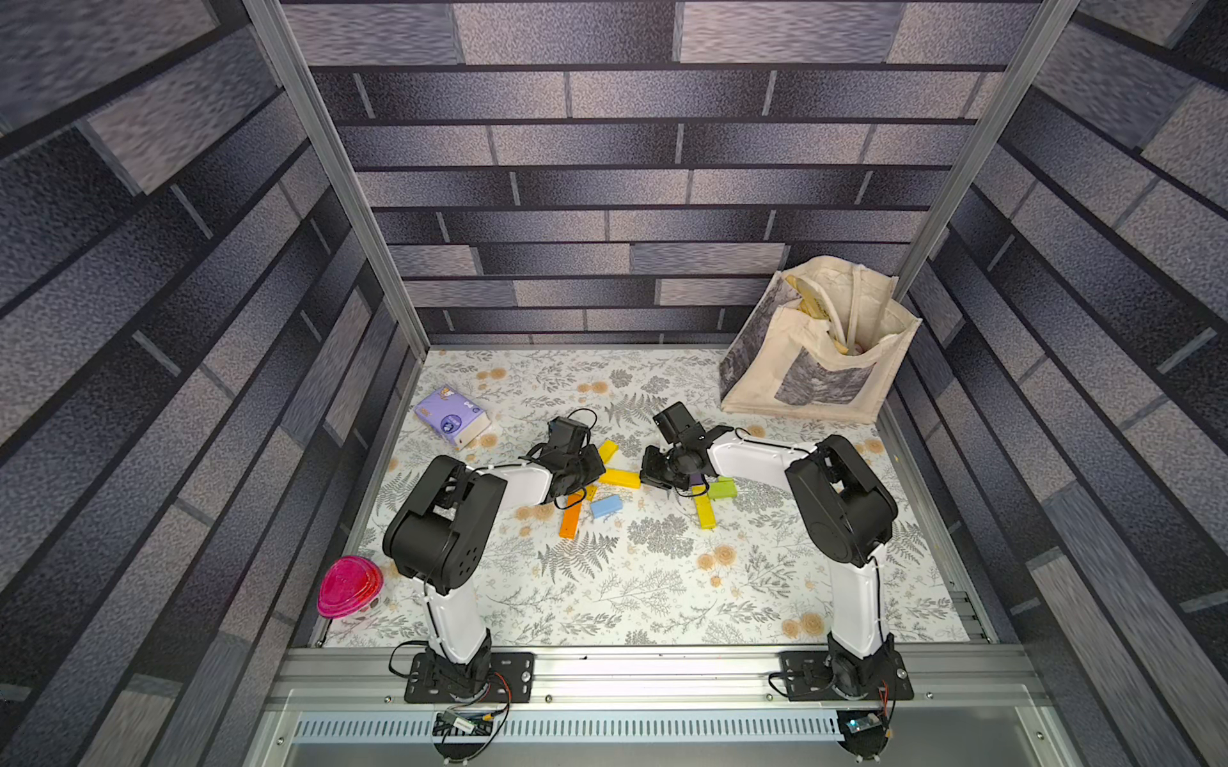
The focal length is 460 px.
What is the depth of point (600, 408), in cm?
111.2
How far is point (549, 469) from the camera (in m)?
0.717
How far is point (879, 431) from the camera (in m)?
1.082
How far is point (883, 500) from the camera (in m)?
0.556
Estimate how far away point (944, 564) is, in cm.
89.6
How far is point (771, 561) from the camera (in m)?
0.882
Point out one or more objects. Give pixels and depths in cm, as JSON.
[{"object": "canvas tote bag", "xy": [816, 337], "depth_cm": 88.9}]
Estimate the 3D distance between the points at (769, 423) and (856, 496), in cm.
53.5
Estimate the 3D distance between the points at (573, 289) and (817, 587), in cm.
82.8
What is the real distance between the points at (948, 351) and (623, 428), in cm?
70.2
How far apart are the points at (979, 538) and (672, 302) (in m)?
0.800
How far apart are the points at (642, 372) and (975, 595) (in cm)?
81.9
